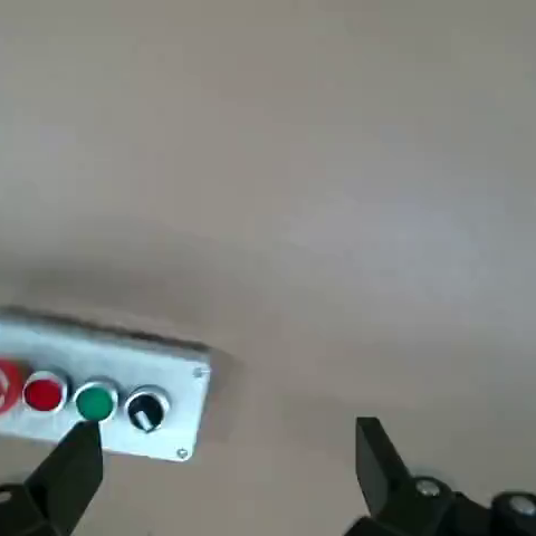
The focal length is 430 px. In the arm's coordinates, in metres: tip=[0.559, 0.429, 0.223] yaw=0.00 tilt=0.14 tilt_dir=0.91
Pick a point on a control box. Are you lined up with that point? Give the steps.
Control box: pixel (27, 374)
Spot straight below the gripper: (226, 332)
Offset right in the image ≈ -0.132 m
Offset up in the image ≈ -0.014 m
Image right, in the arm's axes = (cos(yaw), sin(yaw)) = (cos(0.00), sin(0.00)) = (1.000, 0.000)
Image up, in the arm's axes = (-sin(yaw), cos(yaw)) = (0.000, 1.000)
Move = offset right * image right + offset up * image up = -0.132 * (1.000, 0.000) + (-0.014) * (0.000, 1.000) = (-0.132, -0.014) m
Goal = tip + move = (0.559, 0.429) + (-0.132, -0.014) = (0.427, 0.415) m
Length of the move = sqrt((-0.132)^2 + (-0.014)^2) = 0.133 m
Lined up (within 0.02 m)? 0.133 >= 0.02, so no
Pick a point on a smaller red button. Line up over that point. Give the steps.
Smaller red button: pixel (47, 388)
Spot straight below the gripper: (226, 332)
Offset right in the image ≈ -0.116 m
Offset up in the image ≈ -0.021 m
Image right, in the arm's axes = (cos(yaw), sin(yaw)) = (cos(0.00), sin(0.00)) = (1.000, 0.000)
Image up, in the arm's axes = (-sin(yaw), cos(yaw)) = (0.000, 1.000)
Move = offset right * image right + offset up * image up = -0.116 * (1.000, 0.000) + (-0.021) * (0.000, 1.000) = (-0.116, -0.021) m
Goal = tip + move = (0.559, 0.429) + (-0.116, -0.021) = (0.443, 0.408) m
Length of the move = sqrt((-0.116)^2 + (-0.021)^2) = 0.118 m
Already lined up (within 0.02 m)? 0.118 >= 0.02, so no
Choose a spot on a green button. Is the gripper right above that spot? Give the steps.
Green button: pixel (94, 396)
Spot straight below the gripper: (226, 332)
Offset right in the image ≈ -0.087 m
Offset up in the image ≈ -0.028 m
Image right, in the arm's axes = (cos(yaw), sin(yaw)) = (cos(0.00), sin(0.00)) = (1.000, 0.000)
Image up, in the arm's axes = (-sin(yaw), cos(yaw)) = (0.000, 1.000)
Move = offset right * image right + offset up * image up = -0.087 * (1.000, 0.000) + (-0.028) * (0.000, 1.000) = (-0.087, -0.028) m
Goal = tip + move = (0.559, 0.429) + (-0.087, -0.028) = (0.472, 0.401) m
Length of the move = sqrt((-0.087)^2 + (-0.028)^2) = 0.091 m
Lined up (within 0.02 m)? 0.091 >= 0.02, so no
